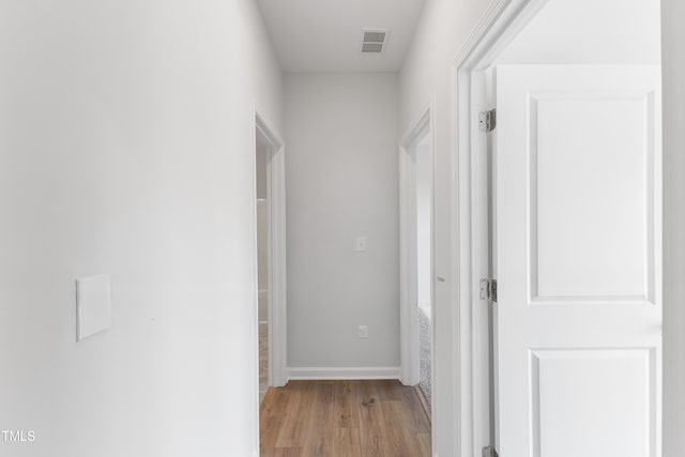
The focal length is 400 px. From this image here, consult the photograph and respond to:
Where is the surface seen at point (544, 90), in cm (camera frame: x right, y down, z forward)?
(77, -53, 151)

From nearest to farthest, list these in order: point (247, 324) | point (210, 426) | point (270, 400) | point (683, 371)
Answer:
point (683, 371) < point (210, 426) < point (247, 324) < point (270, 400)

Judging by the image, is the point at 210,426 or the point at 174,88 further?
the point at 210,426

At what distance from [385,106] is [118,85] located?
2736 mm

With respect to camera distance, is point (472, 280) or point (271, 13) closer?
point (472, 280)

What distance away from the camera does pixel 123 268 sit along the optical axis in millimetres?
890

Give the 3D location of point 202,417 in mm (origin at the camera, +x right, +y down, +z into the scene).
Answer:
(-485, 658, 1383)

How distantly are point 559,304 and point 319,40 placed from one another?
7.36 feet

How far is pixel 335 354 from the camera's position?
11.2 feet

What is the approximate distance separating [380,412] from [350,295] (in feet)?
3.16

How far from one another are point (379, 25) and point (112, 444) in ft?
8.41

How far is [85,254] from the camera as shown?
756 mm

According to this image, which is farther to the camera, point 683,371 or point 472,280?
point 472,280

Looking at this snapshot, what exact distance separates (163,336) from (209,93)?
2.90ft

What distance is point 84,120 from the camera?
29.6 inches

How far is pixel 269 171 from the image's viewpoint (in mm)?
3180

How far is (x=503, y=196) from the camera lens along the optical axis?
1.52 meters

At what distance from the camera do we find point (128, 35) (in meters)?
0.92

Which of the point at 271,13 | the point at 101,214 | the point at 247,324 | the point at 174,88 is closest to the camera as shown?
the point at 101,214

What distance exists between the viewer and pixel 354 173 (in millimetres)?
3367

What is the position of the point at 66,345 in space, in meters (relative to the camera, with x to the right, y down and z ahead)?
(-0.49, 0.21, 0.71)

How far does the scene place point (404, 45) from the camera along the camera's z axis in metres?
2.85

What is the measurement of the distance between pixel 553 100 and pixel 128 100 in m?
1.44
